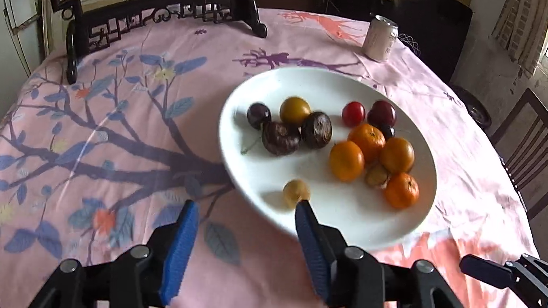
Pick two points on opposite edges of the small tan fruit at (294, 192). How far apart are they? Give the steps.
Physical span ≈ 2.6 cm
Edge pixels: (283, 200), (307, 185)
Span in the image = √((307 - 283)² + (200 - 185)²) = 28 px
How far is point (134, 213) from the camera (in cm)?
20.6
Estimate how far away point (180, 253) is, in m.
0.09
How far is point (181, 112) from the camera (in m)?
0.30
